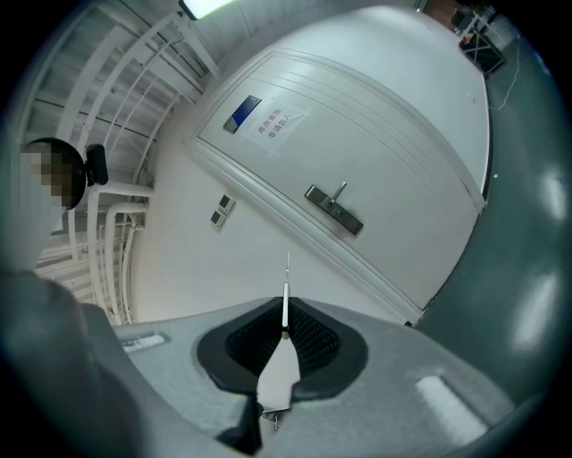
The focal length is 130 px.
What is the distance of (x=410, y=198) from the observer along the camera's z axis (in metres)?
0.567

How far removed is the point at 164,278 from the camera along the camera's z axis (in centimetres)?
87.2

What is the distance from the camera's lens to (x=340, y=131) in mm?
589

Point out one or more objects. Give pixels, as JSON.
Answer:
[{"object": "thin silvery key", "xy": [286, 291]}]

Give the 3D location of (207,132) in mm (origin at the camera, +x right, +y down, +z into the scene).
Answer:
(-512, -622, 698)

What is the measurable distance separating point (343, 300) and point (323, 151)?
804 millimetres

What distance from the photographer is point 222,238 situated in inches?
29.21

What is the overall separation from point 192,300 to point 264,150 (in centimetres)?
114.5

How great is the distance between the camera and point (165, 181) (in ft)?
2.545

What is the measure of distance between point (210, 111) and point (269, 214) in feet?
2.772

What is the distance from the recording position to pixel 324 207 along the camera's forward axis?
642 mm

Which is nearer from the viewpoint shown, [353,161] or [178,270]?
[353,161]

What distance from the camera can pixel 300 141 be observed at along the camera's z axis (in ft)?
2.059

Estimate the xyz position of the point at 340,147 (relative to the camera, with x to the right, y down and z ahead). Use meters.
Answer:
(0.275, -0.413, 0.600)

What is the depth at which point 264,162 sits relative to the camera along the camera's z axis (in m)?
0.668

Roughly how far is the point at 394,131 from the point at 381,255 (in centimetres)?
69.1

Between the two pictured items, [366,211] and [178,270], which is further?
[178,270]
